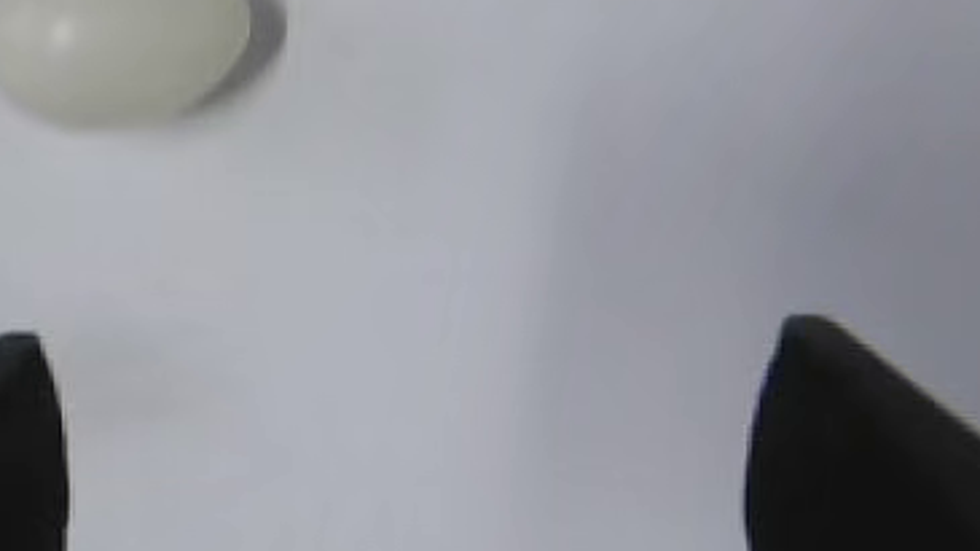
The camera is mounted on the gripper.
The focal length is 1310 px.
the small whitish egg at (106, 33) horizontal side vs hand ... Left
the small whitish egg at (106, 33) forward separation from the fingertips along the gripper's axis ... 15.9 centimeters
